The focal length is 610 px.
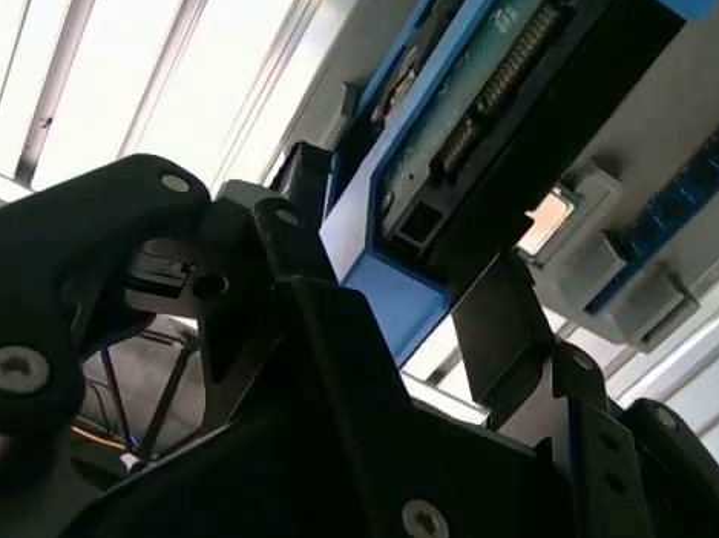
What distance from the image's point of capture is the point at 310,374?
80mm

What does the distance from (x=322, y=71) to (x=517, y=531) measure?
21.8 cm

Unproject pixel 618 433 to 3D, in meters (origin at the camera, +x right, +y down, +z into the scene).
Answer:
(0.041, 0.026, 0.096)

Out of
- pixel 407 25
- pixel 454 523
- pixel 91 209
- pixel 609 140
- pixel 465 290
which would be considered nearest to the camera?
pixel 454 523

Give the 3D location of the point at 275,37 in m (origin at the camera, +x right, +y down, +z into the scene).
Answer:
(-0.035, -0.097, 0.254)

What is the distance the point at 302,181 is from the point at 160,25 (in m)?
0.158

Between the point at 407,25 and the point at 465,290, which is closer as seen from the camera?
the point at 465,290

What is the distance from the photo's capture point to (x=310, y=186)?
0.137m

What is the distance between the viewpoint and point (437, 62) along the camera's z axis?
14.3 centimetres

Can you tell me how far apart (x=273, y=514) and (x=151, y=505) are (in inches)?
0.52

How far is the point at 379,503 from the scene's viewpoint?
6.4 cm

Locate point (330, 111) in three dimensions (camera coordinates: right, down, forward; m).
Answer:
(-0.012, -0.067, 0.258)

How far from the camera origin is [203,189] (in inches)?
4.18

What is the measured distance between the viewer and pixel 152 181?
0.100 meters

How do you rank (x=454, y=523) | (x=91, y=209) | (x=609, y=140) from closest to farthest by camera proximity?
1. (x=454, y=523)
2. (x=91, y=209)
3. (x=609, y=140)

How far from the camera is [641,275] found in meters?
0.296

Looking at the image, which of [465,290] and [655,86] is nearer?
[465,290]

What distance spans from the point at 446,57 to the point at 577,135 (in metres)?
0.040

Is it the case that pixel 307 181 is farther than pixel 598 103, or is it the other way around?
pixel 307 181

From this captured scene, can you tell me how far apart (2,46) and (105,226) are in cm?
22.8

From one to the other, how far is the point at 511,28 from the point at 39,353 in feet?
0.316

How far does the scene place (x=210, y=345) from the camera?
0.103 metres

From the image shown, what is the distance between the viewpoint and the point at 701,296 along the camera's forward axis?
316 millimetres
